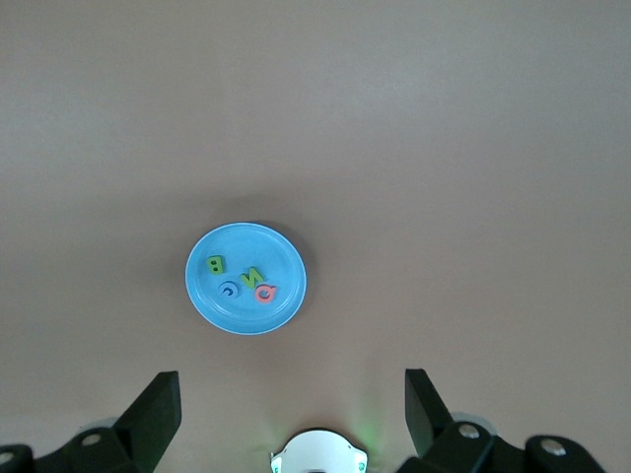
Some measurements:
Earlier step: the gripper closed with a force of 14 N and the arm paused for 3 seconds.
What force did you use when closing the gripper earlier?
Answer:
14 N
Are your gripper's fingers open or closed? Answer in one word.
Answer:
Open
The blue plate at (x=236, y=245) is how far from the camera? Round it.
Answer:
The blue plate at (x=236, y=245) sits about 63 centimeters away.
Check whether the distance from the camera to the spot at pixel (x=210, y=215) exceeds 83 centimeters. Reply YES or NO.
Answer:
NO
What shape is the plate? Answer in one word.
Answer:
Round
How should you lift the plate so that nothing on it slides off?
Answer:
Keep it level, lift slowly
